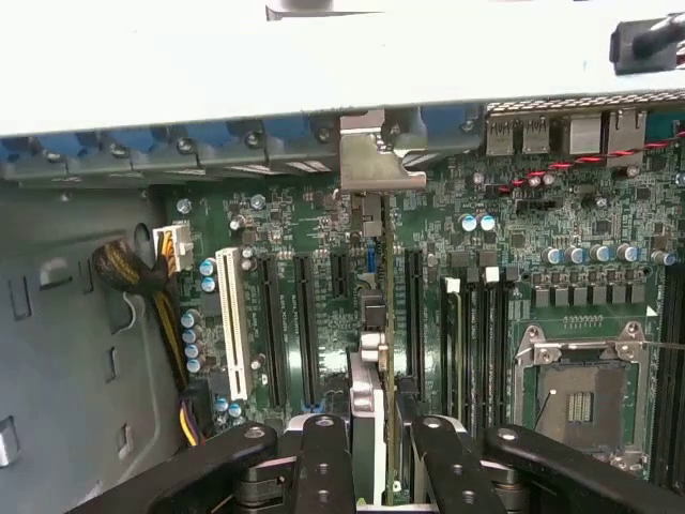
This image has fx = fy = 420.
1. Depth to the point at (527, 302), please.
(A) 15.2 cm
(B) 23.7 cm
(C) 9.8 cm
(B) 23.7 cm
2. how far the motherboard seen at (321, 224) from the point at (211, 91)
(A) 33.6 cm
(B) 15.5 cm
(B) 15.5 cm
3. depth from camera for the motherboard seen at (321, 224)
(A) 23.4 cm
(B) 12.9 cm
(A) 23.4 cm
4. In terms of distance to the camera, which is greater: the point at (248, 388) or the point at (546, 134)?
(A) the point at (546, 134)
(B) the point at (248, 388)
(B) the point at (248, 388)
